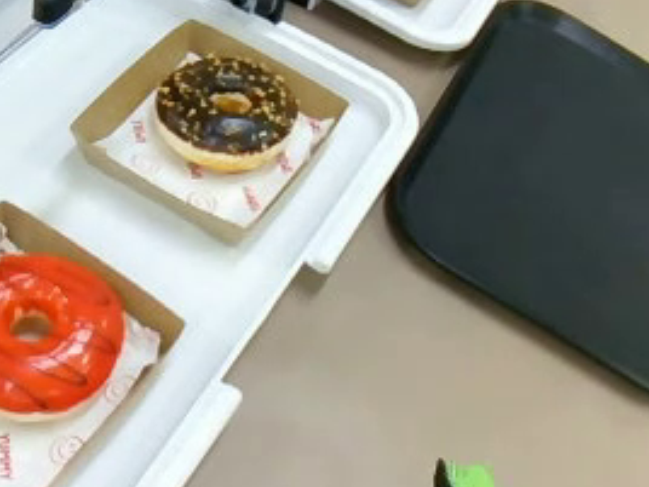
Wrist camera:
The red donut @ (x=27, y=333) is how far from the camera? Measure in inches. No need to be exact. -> 17 in
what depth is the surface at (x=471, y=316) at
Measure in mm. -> 552 mm
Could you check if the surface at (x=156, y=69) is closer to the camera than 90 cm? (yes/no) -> yes
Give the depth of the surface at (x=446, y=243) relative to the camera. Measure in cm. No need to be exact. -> 58 cm
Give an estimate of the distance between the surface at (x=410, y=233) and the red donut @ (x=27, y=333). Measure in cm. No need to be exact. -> 25 cm
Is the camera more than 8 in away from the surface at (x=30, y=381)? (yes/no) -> yes
